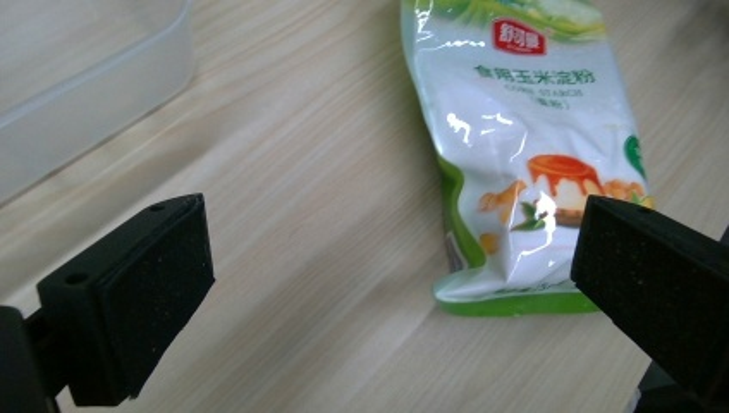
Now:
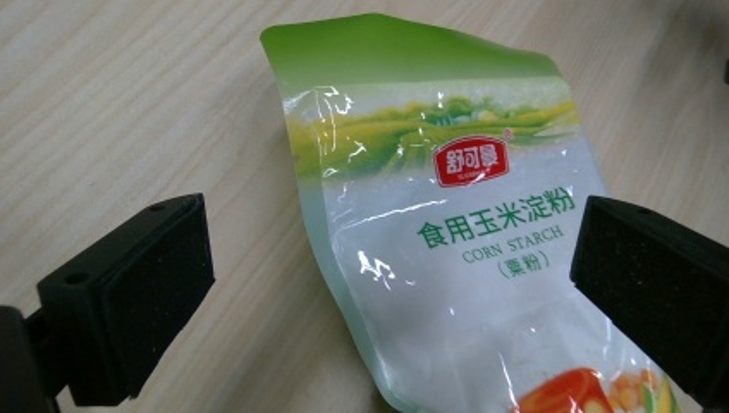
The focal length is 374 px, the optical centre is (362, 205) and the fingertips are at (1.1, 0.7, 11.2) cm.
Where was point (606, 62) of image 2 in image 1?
[638, 24]
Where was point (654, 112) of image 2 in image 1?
[676, 68]
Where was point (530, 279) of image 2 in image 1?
[553, 111]
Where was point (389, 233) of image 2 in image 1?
[454, 61]
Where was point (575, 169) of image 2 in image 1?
[598, 62]
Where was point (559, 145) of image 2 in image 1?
[587, 46]
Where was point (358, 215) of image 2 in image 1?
[434, 43]
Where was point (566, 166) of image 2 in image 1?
[591, 59]
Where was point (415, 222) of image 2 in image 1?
[472, 62]
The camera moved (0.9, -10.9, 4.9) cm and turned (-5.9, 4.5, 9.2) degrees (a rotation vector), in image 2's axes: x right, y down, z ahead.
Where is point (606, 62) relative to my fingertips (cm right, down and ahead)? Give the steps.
Match in image 1: (638, 24)
Lens distortion: small
Without the rotation = (638, 24) rotated by (5.9, -4.5, -9.2) degrees = (575, -56)
Disparity in y = -56 − 62 = -118 px
Pixels from centre = -56 − 205 = -261 px
Depth = (focal length × move down − pixels from centre × move ahead) ÷ disparity = (374 × (-10.9) − (-261) × 4.9) ÷ (-118) = (-4076.6 − (-1278.9)) ÷ (-118) = -2797.7 ÷ (-118) = 23.7 cm
Right of the camera ≈ 15.6 cm
Down from the camera ≈ -9.2 cm
Offset = (right, down, depth) − fingertips = (15.6, -9.2, 23.7) − (1.1, 0.7, 11.2) = (14.5, -9.9, 12.5) cm
If I closed now, would that point be between the fingertips? no
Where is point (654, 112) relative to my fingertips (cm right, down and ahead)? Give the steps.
Match in image 1: (676, 68)
Lens distortion: small
Without the rotation = (676, 68) rotated by (5.9, -4.5, -9.2) degrees = (615, -14)
Disparity in y = -14 − 112 = -126 px
Pixels from centre = -14 − 205 = -219 px
Depth = (focal length × move down − pixels from centre × move ahead) ÷ disparity = (374 × (-10.9) − (-219) × 4.9) ÷ (-126) = (-4076.6 − (-1073.1)) ÷ (-126) = -3003.5 ÷ (-126) = 23.8 cm
Right of the camera ≈ 18.8 cm
Down from the camera ≈ -6.0 cm
Offset = (right, down, depth) − fingertips = (18.8, -6.0, 23.8) − (1.1, 0.7, 11.2) = (17.7, -6.7, 12.6) cm
If I closed now, would that point be between the fingertips? no
